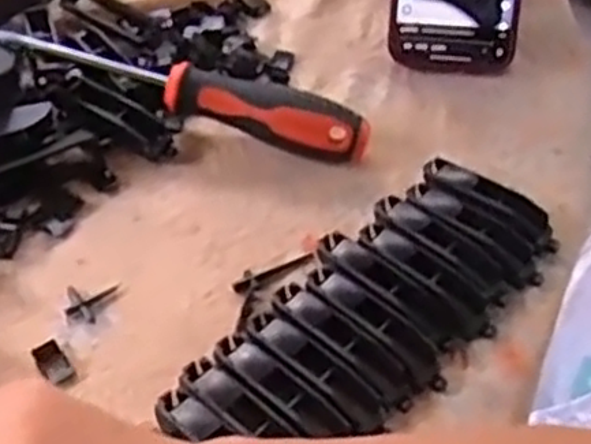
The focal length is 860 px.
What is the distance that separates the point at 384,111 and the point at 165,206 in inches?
5.34

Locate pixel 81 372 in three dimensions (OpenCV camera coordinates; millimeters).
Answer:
(-92, 64, 384)

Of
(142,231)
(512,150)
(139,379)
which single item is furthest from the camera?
(512,150)

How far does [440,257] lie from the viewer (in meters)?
0.411

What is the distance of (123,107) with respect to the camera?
45.6 centimetres

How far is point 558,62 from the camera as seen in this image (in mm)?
522

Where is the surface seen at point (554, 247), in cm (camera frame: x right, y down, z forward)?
(13.1, 1.3, 43.6)

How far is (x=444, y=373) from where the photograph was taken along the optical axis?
39.5 cm

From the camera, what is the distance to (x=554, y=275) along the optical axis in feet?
1.410

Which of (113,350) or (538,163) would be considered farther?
(538,163)

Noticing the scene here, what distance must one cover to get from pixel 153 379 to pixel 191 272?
0.057 metres

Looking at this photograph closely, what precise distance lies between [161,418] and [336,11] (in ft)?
0.941

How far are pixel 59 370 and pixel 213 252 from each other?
0.090m

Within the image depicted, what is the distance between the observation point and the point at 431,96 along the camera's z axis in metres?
0.496

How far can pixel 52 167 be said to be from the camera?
17.66 inches

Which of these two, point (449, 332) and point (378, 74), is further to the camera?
point (378, 74)

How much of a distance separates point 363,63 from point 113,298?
0.206m

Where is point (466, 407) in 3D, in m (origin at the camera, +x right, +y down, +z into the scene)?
(0.074, 0.080, 0.384)

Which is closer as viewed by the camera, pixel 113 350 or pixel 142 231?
pixel 113 350

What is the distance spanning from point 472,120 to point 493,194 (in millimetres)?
62

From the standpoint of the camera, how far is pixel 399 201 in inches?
17.07

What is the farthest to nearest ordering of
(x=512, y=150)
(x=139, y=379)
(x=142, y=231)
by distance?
(x=512, y=150)
(x=142, y=231)
(x=139, y=379)

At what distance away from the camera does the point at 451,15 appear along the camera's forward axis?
0.496m
